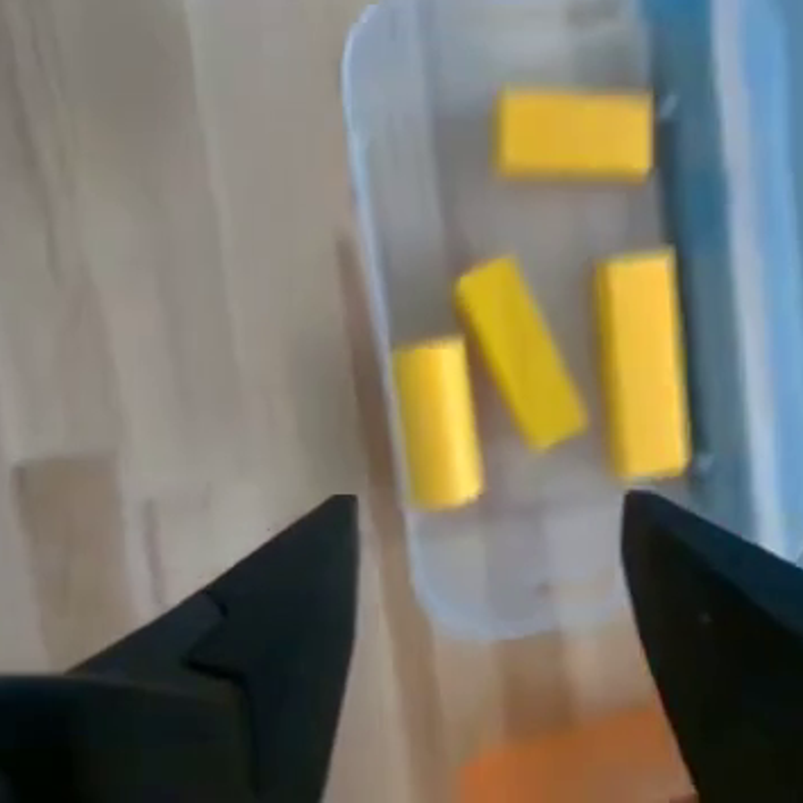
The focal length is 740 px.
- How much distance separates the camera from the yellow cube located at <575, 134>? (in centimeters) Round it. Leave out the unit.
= 29
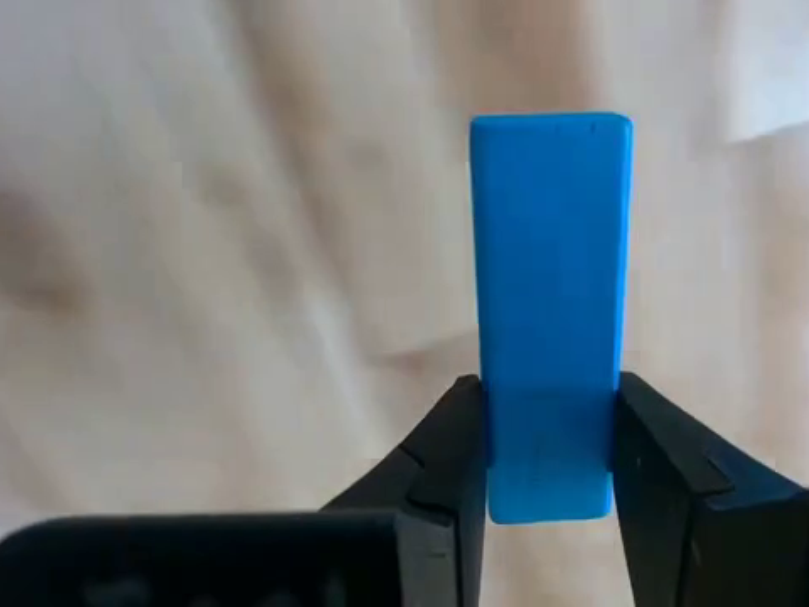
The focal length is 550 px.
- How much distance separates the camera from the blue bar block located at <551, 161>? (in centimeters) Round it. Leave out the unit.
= 8
